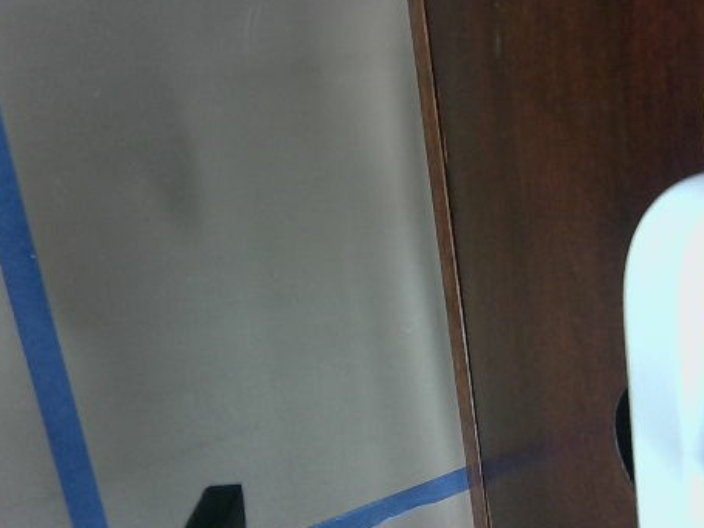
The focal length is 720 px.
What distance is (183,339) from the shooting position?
0.816ft

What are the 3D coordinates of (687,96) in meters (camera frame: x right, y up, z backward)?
(0.071, 0.035, -0.146)

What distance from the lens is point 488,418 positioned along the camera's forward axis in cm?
26.5

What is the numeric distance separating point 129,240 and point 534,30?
14.2cm

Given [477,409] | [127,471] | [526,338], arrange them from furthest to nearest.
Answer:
1. [477,409]
2. [127,471]
3. [526,338]

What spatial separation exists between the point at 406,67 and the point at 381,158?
35 millimetres

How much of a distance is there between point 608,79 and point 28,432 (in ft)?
0.664

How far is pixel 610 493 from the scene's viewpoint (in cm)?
20.2

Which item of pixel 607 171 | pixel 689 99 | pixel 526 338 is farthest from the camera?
pixel 526 338

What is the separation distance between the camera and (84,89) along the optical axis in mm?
226

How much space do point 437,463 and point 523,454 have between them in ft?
0.182

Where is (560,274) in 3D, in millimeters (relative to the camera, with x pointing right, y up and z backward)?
(60, -3, -202)

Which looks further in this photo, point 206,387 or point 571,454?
point 206,387

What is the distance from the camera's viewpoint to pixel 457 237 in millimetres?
258

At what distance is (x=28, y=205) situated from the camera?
22.6 centimetres

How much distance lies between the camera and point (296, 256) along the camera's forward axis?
0.258 meters

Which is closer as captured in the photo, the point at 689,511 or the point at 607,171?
the point at 689,511

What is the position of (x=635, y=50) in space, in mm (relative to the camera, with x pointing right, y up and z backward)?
(64, 48, -157)

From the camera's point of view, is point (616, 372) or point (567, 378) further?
point (567, 378)

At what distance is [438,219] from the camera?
267 millimetres

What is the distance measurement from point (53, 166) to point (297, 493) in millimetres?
143

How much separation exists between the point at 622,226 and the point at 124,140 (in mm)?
154

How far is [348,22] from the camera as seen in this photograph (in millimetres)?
252
